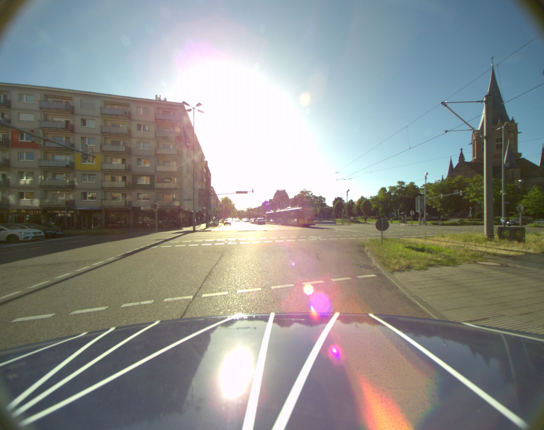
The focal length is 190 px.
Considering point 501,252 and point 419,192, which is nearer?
point 501,252

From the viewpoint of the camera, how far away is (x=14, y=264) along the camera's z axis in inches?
298

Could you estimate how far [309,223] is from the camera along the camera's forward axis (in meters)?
29.5

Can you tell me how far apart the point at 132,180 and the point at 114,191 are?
10.9 feet

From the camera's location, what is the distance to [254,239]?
1323 cm

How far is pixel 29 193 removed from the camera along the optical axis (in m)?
28.0

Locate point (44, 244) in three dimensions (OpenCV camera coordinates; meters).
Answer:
(-15.91, 1.89, 13.32)

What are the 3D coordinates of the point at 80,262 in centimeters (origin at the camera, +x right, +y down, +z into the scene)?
(-783, 182, 776)

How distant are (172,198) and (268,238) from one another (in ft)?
83.5

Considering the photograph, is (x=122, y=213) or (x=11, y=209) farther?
(x=122, y=213)

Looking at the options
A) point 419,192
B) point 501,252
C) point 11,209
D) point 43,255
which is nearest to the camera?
point 501,252

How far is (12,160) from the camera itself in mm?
27185

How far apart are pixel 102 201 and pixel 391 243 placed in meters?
37.4

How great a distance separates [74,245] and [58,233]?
6963mm

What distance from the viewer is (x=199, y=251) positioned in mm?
9272

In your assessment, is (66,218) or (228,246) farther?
(66,218)

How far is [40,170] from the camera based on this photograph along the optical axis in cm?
2788

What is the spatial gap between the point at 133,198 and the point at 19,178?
574 inches

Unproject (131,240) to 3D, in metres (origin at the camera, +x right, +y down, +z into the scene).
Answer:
(-10.63, 1.78, 14.32)

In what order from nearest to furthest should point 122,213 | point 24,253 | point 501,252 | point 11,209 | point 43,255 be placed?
point 501,252 → point 43,255 → point 24,253 → point 11,209 → point 122,213

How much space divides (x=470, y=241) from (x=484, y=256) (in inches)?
143

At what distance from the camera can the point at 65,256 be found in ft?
29.8

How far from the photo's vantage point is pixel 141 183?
101ft
